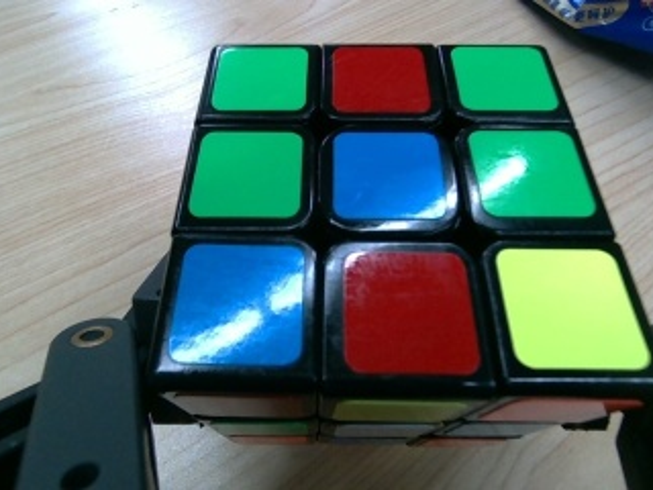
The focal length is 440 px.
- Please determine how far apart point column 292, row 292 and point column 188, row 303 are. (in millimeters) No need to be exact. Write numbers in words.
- Fifteen millimetres.
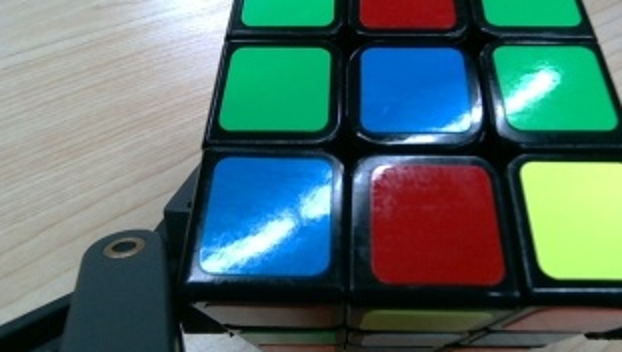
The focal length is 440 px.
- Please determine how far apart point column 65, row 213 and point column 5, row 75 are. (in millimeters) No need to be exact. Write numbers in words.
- Seventy-five millimetres.
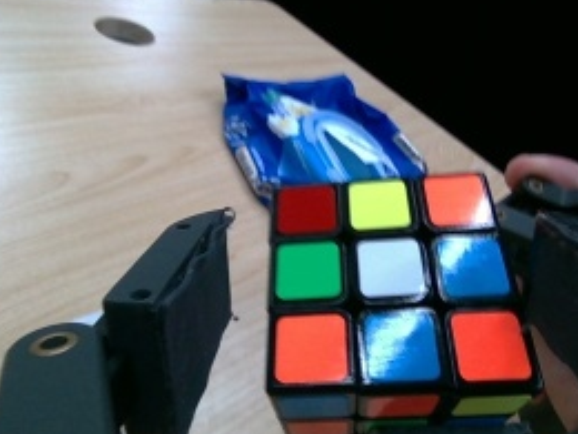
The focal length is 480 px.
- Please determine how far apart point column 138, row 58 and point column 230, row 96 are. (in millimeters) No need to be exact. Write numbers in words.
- Eighty-nine millimetres.
